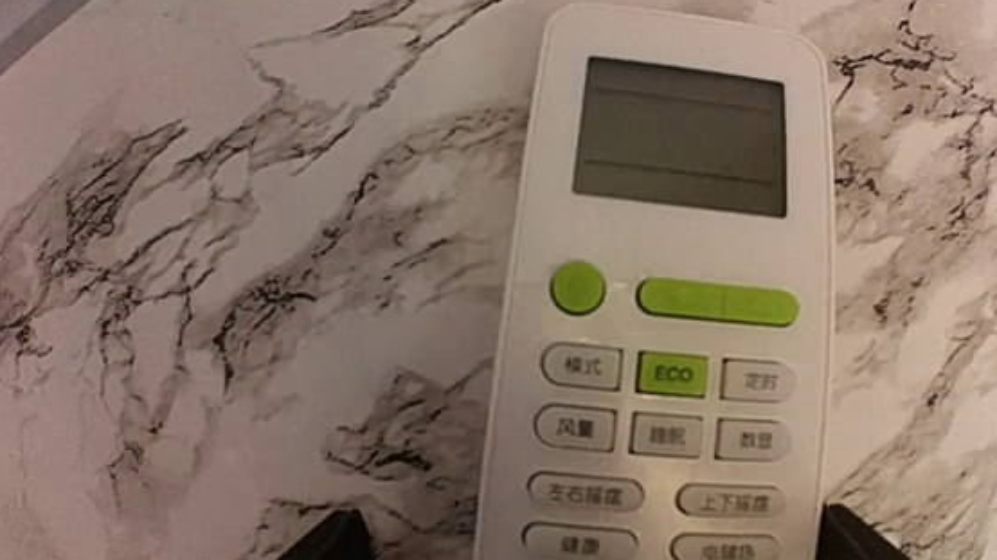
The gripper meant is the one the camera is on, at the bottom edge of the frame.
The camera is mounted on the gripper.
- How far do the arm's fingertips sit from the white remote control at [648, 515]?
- approximately 1.5 cm
